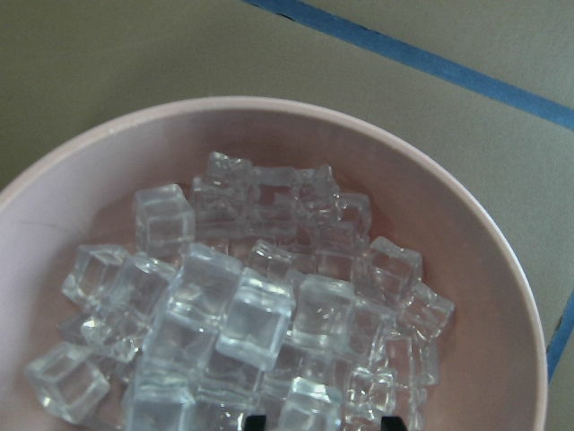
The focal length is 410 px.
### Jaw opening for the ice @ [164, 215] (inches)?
approx. 1.0 inches

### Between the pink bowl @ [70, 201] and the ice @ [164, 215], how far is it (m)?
approx. 0.039 meters

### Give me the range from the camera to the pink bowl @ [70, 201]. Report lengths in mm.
approx. 144 millimeters

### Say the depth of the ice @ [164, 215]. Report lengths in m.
approx. 0.174 meters

